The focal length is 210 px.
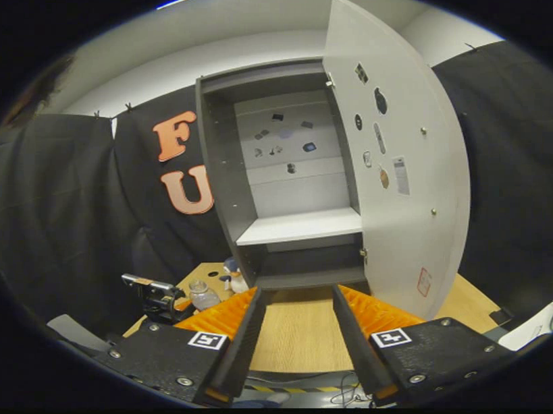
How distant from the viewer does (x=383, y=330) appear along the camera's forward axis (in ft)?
0.24

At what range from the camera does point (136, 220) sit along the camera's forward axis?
2.507 feet

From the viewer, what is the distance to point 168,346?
5.3 cm

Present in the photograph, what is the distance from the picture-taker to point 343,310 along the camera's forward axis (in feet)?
0.35

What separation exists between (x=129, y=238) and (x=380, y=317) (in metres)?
1.03

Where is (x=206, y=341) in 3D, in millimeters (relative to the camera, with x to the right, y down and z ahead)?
(-33, 65, 64)

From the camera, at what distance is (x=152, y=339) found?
2.17 inches

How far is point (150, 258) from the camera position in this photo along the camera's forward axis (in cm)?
82.8

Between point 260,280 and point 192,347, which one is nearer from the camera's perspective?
point 192,347

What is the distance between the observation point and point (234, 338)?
7.6 cm

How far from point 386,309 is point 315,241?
809 mm

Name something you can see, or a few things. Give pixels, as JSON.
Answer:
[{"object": "cabinet", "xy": [294, 228]}, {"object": "bottle", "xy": [201, 294]}]

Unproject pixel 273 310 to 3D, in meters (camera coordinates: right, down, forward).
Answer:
(-0.015, 0.371, 0.571)

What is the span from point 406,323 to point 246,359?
8.7cm

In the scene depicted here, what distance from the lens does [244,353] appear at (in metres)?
0.07

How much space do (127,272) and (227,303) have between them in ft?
3.60
